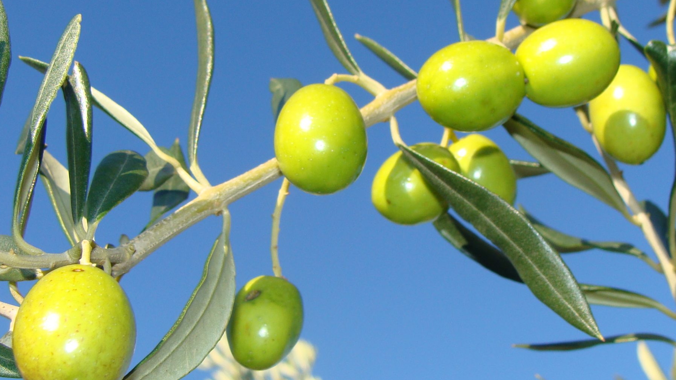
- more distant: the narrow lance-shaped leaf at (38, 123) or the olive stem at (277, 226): The olive stem
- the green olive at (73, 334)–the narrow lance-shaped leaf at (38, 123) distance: 1.5 inches
